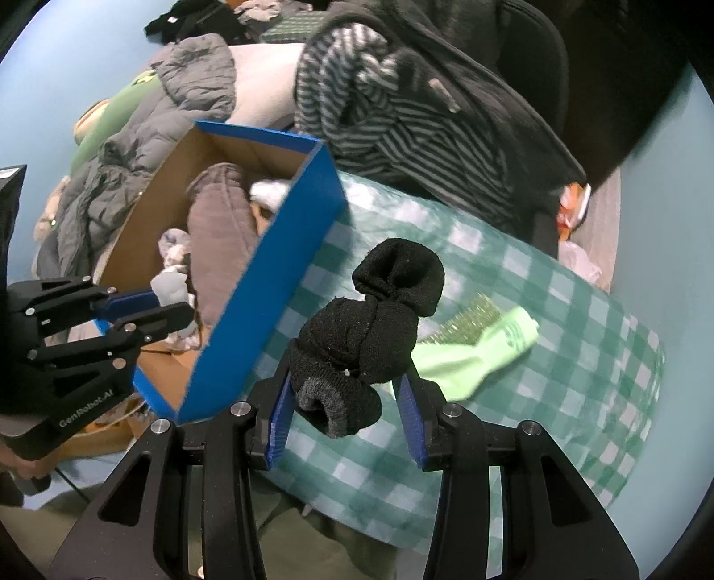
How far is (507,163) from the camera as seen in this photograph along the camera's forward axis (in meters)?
0.35

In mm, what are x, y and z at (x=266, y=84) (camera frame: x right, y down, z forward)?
(-302, -777, 804)

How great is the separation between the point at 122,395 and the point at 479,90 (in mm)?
479

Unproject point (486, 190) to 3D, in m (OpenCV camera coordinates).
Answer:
(0.254, -0.178, 0.427)

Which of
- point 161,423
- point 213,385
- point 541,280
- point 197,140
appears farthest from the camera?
point 197,140

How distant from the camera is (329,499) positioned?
25.0cm

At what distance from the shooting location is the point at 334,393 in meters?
0.09

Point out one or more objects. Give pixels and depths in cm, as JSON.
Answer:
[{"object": "black sock", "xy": [375, 330], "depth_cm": 9.8}, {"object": "green cloth", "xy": [482, 352], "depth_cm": 22.4}]

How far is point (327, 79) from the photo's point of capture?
355mm

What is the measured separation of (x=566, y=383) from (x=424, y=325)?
0.639 feet

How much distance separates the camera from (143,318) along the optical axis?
12.3 cm

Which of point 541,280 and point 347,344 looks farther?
point 541,280

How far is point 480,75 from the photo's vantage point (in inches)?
10.46

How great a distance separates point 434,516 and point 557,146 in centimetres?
50.0

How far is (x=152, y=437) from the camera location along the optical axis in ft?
0.18

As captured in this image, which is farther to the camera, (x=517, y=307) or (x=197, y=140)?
(x=197, y=140)

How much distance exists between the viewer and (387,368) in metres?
0.09

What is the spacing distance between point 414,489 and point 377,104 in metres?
0.56
